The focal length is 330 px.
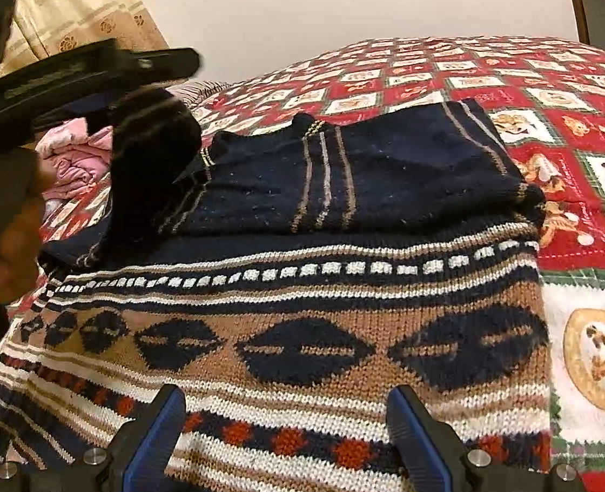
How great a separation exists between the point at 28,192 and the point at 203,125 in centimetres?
61.5

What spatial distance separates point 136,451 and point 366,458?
0.248 ft

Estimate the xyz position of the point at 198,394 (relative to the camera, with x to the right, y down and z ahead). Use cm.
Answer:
(-5.0, 7.1, 14.3)

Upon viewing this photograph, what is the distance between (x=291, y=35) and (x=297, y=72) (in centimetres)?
95.0

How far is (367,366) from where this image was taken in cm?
12.7

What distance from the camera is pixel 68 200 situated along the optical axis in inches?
29.09

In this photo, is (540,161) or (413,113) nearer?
(540,161)

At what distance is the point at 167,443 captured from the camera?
8.0 cm

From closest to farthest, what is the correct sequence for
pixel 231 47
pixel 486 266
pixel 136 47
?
pixel 486 266 < pixel 136 47 < pixel 231 47

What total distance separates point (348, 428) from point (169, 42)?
2067 mm

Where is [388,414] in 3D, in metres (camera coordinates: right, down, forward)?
(0.030, 0.055, 0.099)

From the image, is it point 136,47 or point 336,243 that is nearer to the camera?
point 336,243

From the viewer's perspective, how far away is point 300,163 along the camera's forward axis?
304 millimetres

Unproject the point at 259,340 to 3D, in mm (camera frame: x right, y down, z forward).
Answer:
(-21, 47, 159)

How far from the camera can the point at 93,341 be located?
19.7 centimetres

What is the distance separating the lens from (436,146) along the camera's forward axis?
0.745ft

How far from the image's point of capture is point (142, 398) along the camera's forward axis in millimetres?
150

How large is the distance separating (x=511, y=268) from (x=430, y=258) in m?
0.044

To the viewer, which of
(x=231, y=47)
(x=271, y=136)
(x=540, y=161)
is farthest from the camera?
(x=231, y=47)

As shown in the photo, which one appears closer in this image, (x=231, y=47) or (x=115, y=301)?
(x=115, y=301)

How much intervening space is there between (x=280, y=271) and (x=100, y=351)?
5.31 inches

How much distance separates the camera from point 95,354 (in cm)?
18.7

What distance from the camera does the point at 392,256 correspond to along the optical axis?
173 millimetres
